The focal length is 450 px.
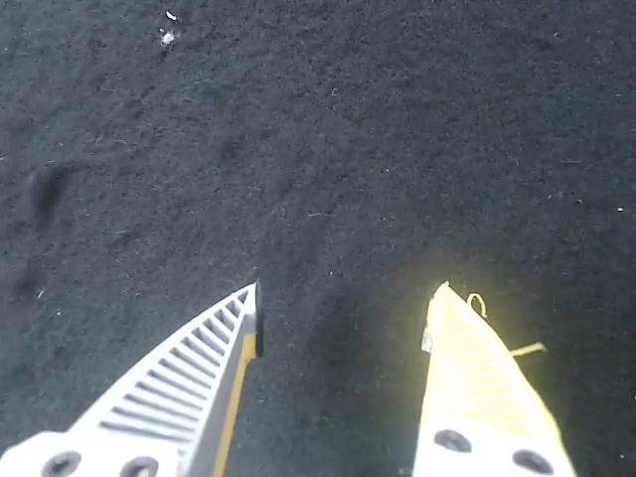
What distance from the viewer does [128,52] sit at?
0.206m

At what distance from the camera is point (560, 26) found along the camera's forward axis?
0.671 feet

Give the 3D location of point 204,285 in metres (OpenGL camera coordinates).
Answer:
(-0.038, -0.020, -0.167)

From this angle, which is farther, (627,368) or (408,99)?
(408,99)

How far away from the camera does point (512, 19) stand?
0.677ft

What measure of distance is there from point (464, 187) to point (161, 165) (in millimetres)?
122

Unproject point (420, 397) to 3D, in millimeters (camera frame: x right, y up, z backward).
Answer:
(38, -55, -151)

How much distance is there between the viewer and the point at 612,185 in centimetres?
17.6

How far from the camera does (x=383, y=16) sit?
208mm

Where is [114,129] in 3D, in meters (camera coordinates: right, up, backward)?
(-0.081, 0.043, -0.192)

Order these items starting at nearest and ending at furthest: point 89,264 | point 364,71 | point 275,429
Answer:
point 275,429 < point 89,264 < point 364,71

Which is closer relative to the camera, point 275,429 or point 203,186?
point 275,429

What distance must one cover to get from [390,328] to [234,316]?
6.9 cm

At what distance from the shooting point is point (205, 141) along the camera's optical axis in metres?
0.188

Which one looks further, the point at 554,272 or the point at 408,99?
the point at 408,99

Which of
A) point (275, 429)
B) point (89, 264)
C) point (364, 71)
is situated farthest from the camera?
point (364, 71)

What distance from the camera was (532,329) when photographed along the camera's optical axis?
0.158m

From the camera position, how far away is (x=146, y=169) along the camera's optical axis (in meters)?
0.184

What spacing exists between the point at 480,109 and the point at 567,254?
0.223ft

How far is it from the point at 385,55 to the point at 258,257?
0.107 meters

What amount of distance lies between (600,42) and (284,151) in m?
0.150

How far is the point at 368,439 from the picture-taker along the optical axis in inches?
5.80

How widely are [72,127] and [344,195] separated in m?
0.120
